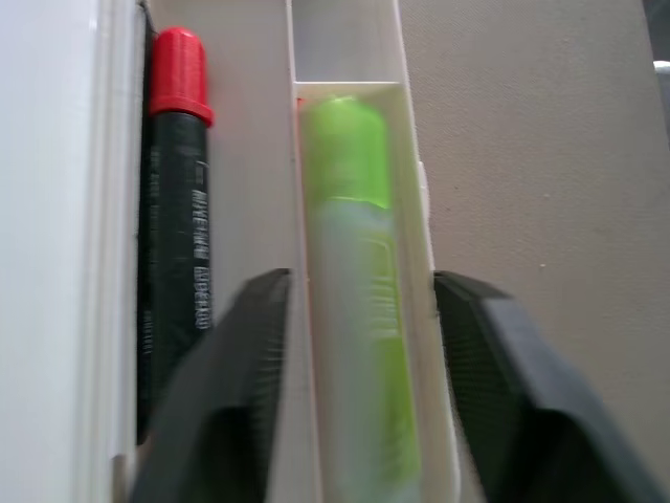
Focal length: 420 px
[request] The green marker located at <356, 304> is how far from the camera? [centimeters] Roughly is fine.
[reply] 11
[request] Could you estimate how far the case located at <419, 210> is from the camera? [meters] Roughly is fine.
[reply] 0.14
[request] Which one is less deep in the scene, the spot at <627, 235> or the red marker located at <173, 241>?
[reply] red marker located at <173, 241>
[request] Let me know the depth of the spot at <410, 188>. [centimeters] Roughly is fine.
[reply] 14
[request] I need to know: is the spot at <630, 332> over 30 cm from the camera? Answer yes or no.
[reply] No.
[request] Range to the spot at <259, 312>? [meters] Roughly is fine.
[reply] 0.08
